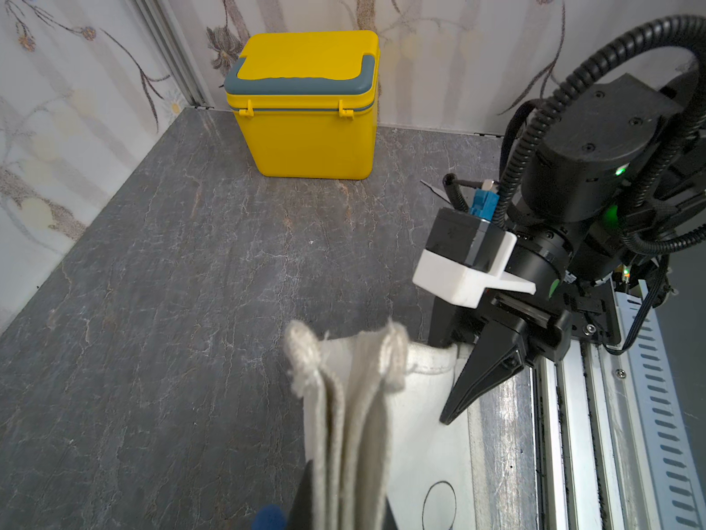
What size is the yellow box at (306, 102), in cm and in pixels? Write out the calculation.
Real size ~ 19.8 cm
Opposite edges: (227, 100), (376, 105)
Size in the image = sqrt((376 - 227)**2 + (105 - 100)**2) = 149 px
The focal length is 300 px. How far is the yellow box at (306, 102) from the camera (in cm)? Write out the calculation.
Depth = focal length * real size / size in the image = 300 * 19.8 / 149 = 39.9 cm
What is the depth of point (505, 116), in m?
0.518
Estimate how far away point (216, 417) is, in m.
0.343
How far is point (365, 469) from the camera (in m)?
0.075
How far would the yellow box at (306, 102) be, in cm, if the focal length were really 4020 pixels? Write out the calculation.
Depth = focal length * real size / size in the image = 4020 * 19.8 / 149 = 534.2 cm
